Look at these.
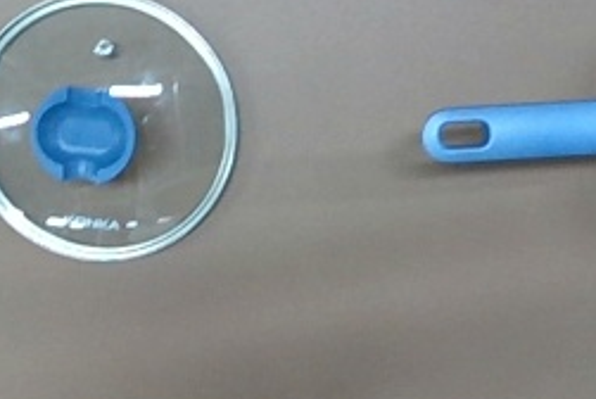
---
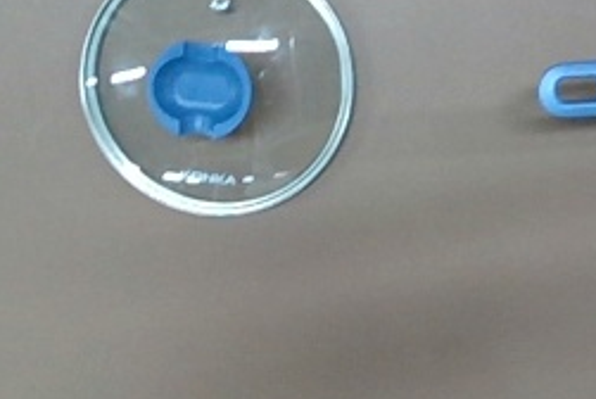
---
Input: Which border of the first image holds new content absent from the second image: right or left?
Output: Right
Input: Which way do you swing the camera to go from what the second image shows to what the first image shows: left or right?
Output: Right
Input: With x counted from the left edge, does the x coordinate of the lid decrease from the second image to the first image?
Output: Yes
